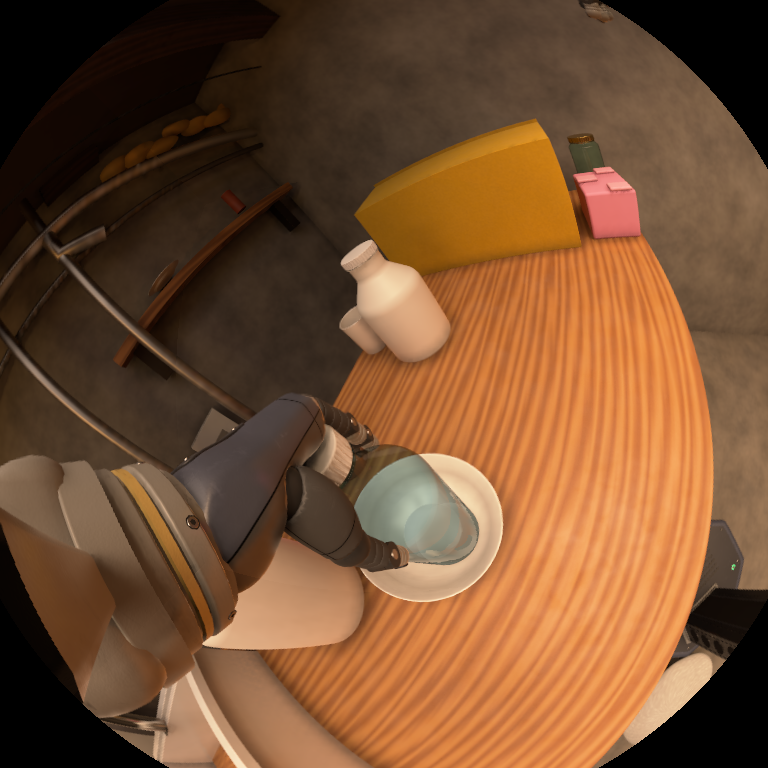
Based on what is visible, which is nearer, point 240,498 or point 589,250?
point 240,498

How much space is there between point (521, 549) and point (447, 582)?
4.04 inches

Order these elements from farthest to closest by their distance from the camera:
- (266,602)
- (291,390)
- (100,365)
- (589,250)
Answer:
(291,390) > (100,365) > (589,250) > (266,602)

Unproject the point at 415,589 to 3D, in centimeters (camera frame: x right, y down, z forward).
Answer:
(3.9, 25.1, 25.5)

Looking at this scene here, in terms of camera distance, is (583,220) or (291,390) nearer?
(583,220)

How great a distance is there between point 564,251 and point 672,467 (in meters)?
0.546

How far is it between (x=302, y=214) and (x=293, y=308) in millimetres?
638

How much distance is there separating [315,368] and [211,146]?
1440mm

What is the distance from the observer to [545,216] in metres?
0.457

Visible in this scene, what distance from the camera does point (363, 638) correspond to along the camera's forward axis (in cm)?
27.8

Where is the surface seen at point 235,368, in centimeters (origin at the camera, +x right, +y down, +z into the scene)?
(-73.5, -7.7, 117.0)

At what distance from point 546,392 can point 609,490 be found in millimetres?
183

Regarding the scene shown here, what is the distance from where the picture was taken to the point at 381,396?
23.11 inches

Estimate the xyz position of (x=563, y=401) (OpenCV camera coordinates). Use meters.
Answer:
(0.271, 0.026, 0.337)

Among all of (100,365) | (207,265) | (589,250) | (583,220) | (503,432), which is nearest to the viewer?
(503,432)

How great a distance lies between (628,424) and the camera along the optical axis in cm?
25.2

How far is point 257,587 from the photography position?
8.19 inches

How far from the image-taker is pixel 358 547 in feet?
0.340

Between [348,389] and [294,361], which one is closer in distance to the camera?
[348,389]

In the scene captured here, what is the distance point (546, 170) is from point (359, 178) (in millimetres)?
1042

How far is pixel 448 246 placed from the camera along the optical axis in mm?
668

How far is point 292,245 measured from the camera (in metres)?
1.355

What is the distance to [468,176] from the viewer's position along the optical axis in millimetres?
461
